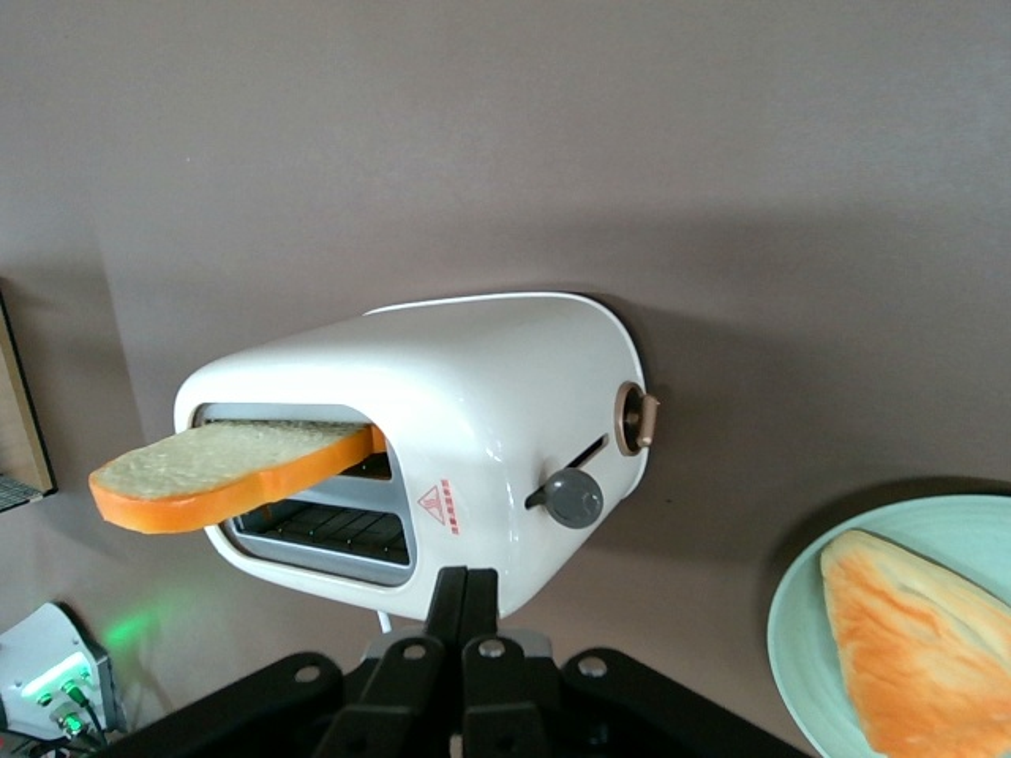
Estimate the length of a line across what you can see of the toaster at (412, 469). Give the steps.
Physical size: about 25.9 cm
Endpoints: (206, 530), (654, 399)
Apparent size = sqrt((654 - 206)^2 + (530 - 399)^2) = 467 px
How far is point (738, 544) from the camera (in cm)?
35.8
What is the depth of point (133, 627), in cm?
84.3
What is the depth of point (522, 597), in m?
0.26
